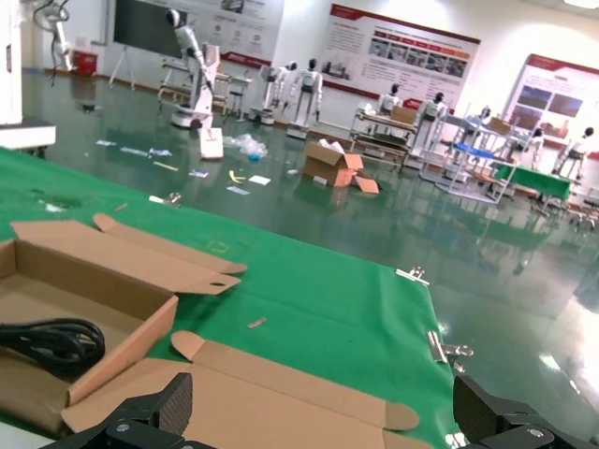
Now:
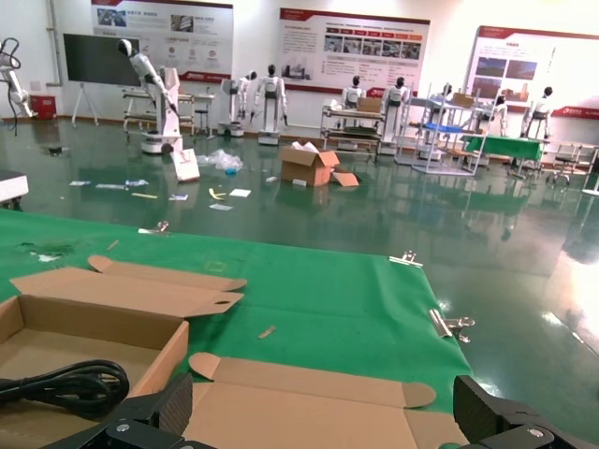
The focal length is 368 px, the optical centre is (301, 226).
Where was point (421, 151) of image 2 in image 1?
[448, 170]
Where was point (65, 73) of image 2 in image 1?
[111, 34]
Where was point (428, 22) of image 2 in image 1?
[478, 42]
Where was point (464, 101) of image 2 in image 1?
[501, 127]
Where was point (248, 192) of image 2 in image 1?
[268, 180]
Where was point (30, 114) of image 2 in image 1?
[69, 67]
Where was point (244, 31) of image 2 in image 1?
[292, 20]
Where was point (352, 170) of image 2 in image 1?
[374, 177]
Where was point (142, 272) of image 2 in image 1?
[144, 239]
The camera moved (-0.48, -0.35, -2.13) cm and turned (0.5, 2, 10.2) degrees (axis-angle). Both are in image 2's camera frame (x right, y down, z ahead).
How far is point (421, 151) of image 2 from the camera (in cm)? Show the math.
In image 1: (448, 170)
Lens distortion: small
With the camera's turn undone = (448, 170) rotated by (-0.5, -2, -10.2) degrees = (421, 150)
Disparity in y = 150 − 151 = -1 px, too small to triangulate
Estimated depth ≈ 593.9 cm
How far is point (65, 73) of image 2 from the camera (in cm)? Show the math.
In image 1: (111, 34)
Lens distortion: small
With the camera's turn undone = (111, 34) rotated by (-0.5, -2, -10.2) degrees = (64, 73)
Disparity in x = 64 − 65 = -1 px, too small to triangulate
Estimated depth ≈ 618.8 cm
